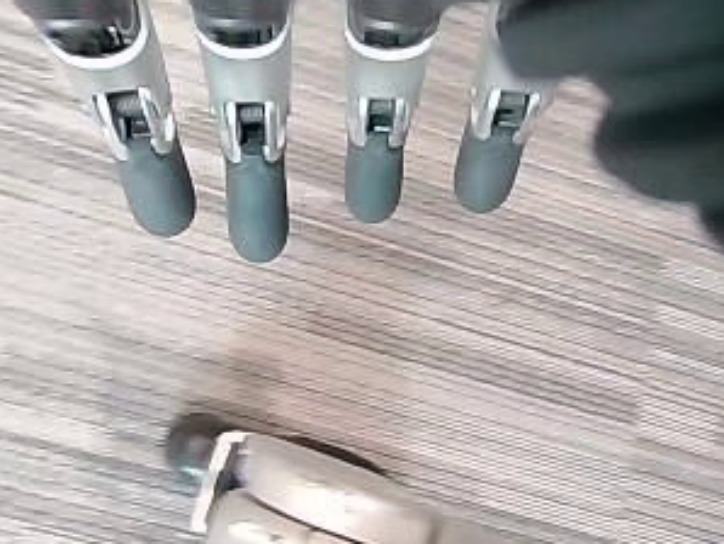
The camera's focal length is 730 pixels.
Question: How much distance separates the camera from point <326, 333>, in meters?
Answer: 0.578 meters.

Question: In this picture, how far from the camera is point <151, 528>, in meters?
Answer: 0.527 meters.

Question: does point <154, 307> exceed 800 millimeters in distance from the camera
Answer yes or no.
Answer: No.

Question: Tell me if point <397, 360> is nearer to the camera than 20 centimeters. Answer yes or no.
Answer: No.

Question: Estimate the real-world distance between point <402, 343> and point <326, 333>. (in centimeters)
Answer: 6.2 centimeters.

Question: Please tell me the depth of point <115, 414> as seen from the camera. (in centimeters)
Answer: 53.4 centimeters.

